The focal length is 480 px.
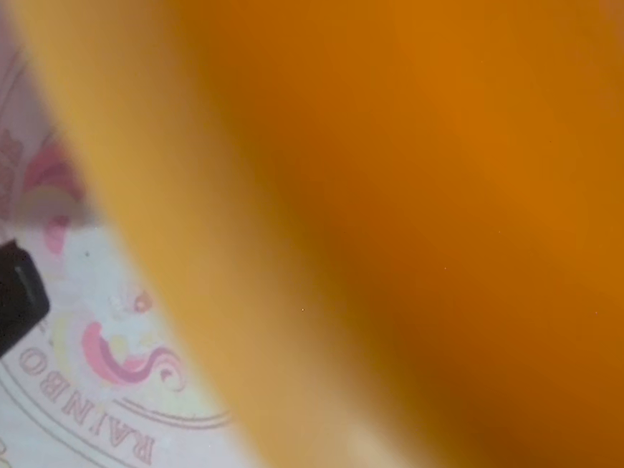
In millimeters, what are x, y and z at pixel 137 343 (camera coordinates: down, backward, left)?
(31, -148, 52)

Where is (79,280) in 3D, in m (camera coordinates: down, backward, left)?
(0.015, -0.161, 0.074)

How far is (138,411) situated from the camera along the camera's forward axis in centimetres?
15.2

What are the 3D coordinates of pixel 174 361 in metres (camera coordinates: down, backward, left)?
(0.034, -0.140, 0.039)

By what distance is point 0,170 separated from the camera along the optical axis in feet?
0.587

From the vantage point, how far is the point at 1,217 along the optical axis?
182 mm

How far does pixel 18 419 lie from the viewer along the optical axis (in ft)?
0.654

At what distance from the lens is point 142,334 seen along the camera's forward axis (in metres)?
0.147

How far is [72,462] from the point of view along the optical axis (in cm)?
18.0

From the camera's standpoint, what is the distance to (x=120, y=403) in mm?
158

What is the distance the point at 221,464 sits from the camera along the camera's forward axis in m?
0.134

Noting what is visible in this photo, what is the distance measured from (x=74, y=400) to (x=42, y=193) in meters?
0.067

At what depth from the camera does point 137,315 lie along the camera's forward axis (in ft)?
0.481
